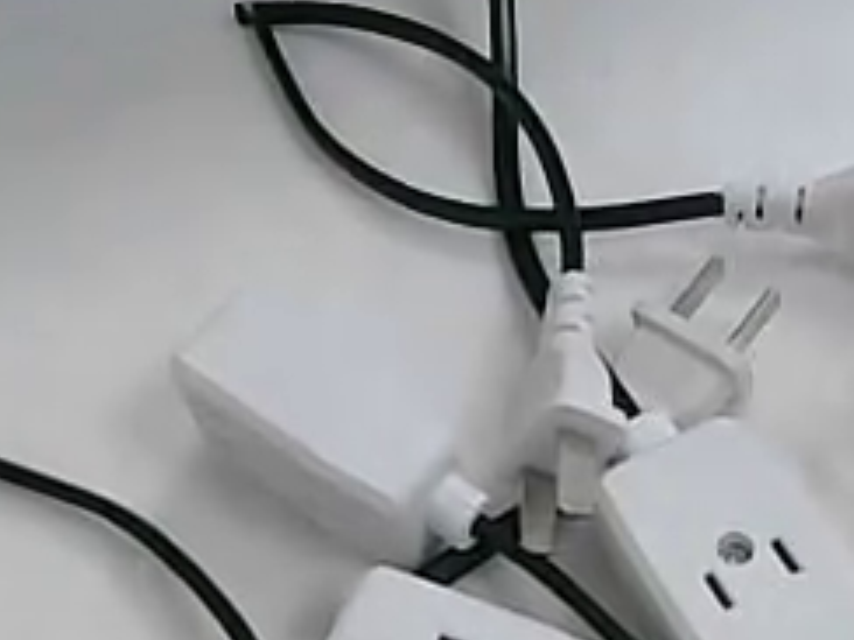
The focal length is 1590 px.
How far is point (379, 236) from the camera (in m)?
0.272
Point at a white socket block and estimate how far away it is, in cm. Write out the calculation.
Pixel: (722, 540)
Endpoints: (660, 622), (824, 515)
Apparent span = √((824 − 660)² + (622 − 515)²) = 196 px
Actual span ≈ 2.9 cm
Distance from the camera = focal length × actual span ÷ apparent span = 1590 × 2.9 ÷ 196 = 23.5 cm
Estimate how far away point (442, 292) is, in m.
0.265
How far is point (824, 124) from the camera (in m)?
0.273
